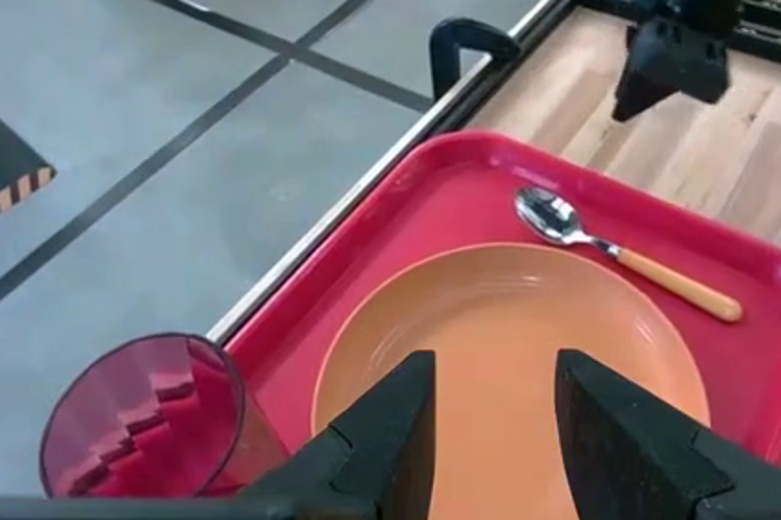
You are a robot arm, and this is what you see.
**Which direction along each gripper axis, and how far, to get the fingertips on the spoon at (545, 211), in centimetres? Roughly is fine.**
right 7 cm; down 6 cm; forward 39 cm

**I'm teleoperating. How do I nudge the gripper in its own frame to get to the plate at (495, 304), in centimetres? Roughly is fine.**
right 2 cm; down 12 cm; forward 33 cm

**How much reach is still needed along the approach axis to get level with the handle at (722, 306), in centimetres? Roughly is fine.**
31 cm

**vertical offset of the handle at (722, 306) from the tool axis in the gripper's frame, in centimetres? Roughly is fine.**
down 11 cm

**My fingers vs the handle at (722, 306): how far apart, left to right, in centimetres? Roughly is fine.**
right 19 cm

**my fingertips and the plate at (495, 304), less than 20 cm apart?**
no

